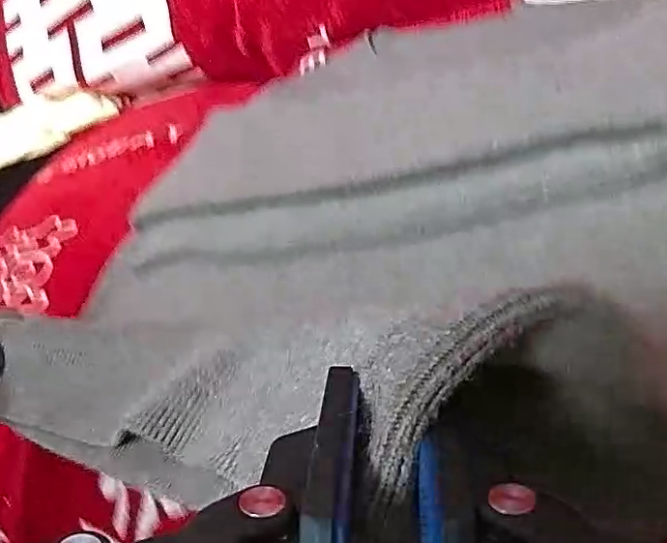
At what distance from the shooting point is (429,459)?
0.089 meters

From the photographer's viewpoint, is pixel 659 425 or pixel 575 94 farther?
pixel 575 94

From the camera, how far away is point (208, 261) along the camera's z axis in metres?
0.367

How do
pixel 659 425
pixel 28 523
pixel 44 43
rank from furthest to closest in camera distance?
pixel 44 43 > pixel 28 523 > pixel 659 425

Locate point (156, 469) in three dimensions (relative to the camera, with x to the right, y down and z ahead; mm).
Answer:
(-68, 76, 212)

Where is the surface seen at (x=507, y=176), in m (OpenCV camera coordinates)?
(0.081, -0.044, 0.267)

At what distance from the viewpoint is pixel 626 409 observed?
0.139 m

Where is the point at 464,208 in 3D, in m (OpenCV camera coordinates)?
(0.061, -0.029, 0.274)

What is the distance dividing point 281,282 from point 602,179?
17.0cm

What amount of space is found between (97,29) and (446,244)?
0.593 m

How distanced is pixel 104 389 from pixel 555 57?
0.979 feet

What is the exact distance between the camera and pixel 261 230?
0.349 meters

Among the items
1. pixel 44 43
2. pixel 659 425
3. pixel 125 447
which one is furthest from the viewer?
pixel 44 43

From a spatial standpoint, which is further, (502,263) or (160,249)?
(160,249)

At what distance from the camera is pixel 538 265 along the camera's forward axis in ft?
0.770

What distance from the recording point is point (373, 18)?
0.500 metres

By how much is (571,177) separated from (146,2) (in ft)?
1.801

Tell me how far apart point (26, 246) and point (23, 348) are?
0.339m

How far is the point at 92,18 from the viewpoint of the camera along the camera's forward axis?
0.652 m

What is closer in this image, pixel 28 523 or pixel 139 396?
pixel 139 396

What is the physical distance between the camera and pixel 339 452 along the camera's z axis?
9.0cm

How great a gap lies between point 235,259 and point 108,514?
0.171 metres

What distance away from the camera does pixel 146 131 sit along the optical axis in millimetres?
644
